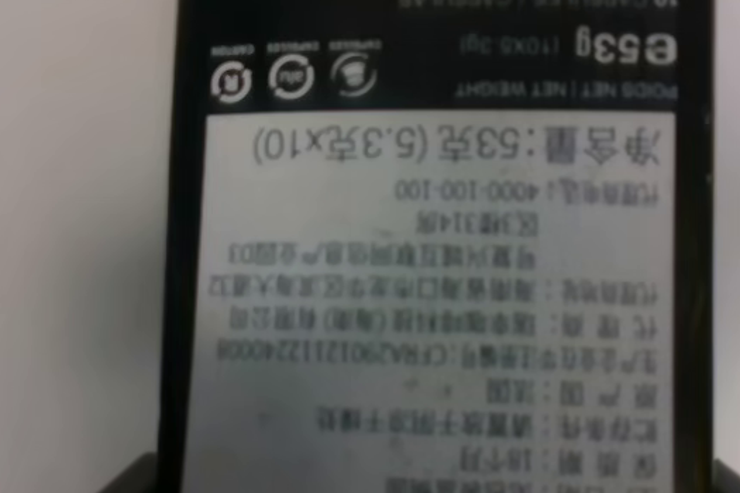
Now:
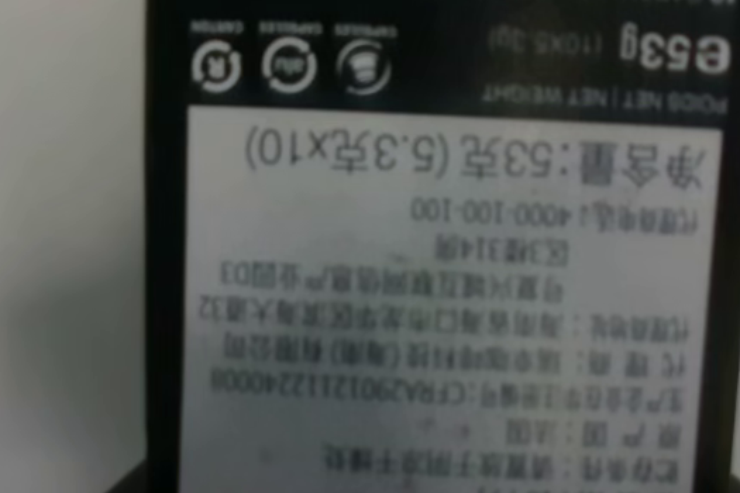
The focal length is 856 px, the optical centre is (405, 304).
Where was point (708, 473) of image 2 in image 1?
on the gripper
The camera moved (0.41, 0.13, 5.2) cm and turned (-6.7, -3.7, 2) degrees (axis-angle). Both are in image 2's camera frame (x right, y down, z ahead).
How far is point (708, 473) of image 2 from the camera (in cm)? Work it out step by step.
Same point in image 1: it moves with the camera, so can't triangulate
Depth by eye ≈ 10.7 cm
